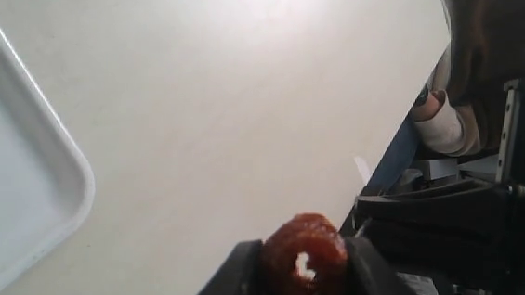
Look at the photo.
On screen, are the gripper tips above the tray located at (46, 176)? No.
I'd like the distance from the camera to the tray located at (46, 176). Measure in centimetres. The tray sits about 26.6 centimeters away.
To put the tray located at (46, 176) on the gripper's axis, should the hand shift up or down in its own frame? You'd move down.
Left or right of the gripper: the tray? left
